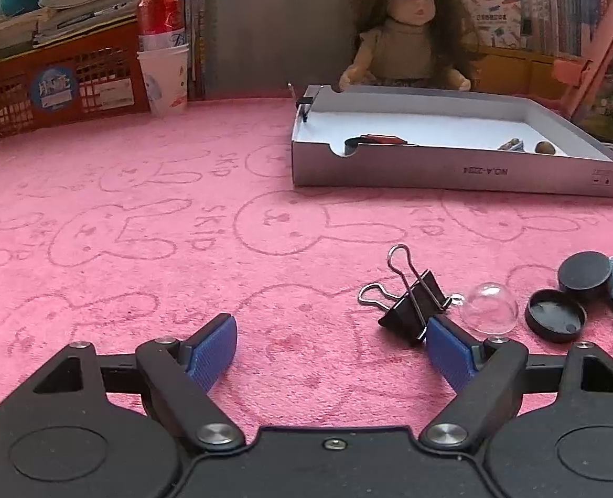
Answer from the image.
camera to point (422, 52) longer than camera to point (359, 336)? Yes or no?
yes

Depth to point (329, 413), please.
14.0 cm

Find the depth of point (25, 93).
52.1 cm

